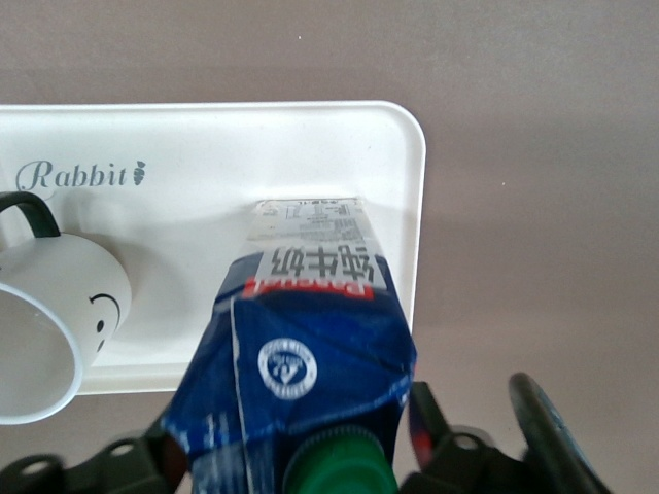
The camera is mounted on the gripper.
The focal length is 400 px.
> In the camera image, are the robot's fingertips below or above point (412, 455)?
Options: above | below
above
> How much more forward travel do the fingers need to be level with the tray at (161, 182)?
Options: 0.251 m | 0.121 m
0.121 m
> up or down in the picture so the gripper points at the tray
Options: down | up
up
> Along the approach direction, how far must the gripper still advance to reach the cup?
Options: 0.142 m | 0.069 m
0.069 m
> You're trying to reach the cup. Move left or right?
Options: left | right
left
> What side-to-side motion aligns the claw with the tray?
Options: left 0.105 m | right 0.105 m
left 0.105 m
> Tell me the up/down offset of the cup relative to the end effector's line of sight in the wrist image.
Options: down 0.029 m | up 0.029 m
up 0.029 m
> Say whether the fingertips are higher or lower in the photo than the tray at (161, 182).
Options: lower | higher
lower
